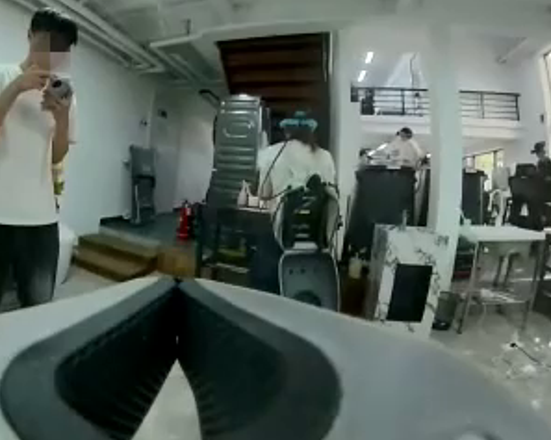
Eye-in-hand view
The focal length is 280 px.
In this image, which is closer: point (x=180, y=86) or point (x=238, y=179)? Reply in plain English.
The nearer one is point (x=238, y=179).

Based on this photo, what's the distance between point (x=243, y=104) and point (x=186, y=112)? Reply in plain English.
About 2.38 m, straight-line.

Point (x=327, y=62) closer than 7 m to the lens? Return a boolean.
True

checking depth order, point (x=186, y=112) or point (x=305, y=64) nearer the camera? Reply in plain English.
Point (x=305, y=64), it seems.

Are the camera and point (x=243, y=104) less than 2 m apart? Return a boolean.
False

Depth of point (x=292, y=21) from the viewer? Reply in plain English.
It's 2.35 m away.

